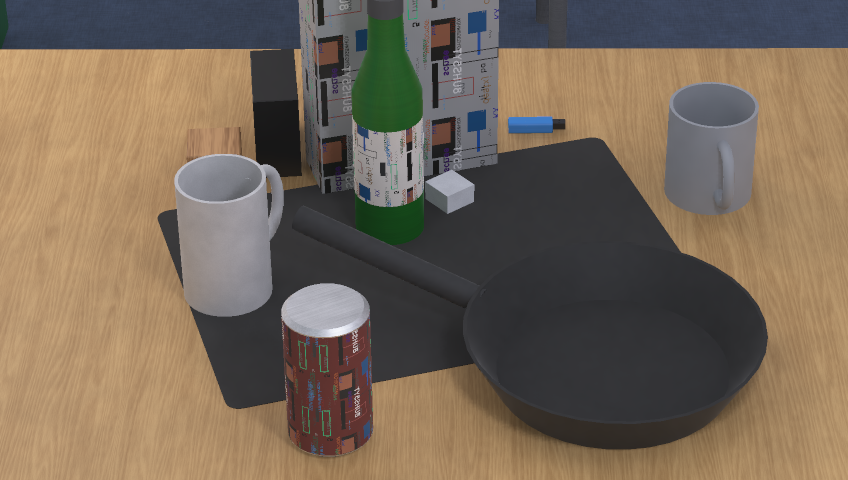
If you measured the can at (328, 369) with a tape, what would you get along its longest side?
roughly 0.4 feet
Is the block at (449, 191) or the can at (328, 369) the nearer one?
the can
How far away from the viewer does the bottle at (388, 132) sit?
roughly 6.2 feet
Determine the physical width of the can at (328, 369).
roughly 0.2 feet
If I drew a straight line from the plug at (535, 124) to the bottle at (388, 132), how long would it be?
roughly 0.8 feet
